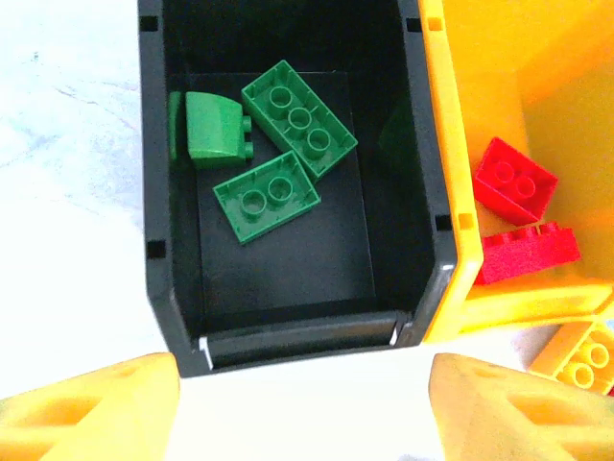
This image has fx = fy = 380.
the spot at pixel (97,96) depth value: 21.8 cm
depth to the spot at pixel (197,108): 19.2 cm
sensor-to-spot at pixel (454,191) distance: 15.4 cm
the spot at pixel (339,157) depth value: 20.6 cm
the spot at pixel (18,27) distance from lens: 21.7 cm
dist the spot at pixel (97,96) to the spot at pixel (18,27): 6.0 cm
